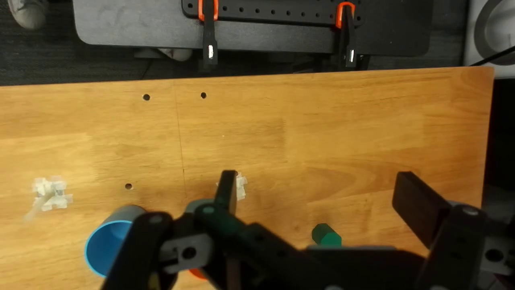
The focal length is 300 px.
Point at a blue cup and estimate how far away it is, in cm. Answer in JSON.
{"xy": [106, 239], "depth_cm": 41.4}
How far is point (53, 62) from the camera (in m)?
1.00
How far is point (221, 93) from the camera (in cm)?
45.0
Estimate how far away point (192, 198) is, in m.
0.47
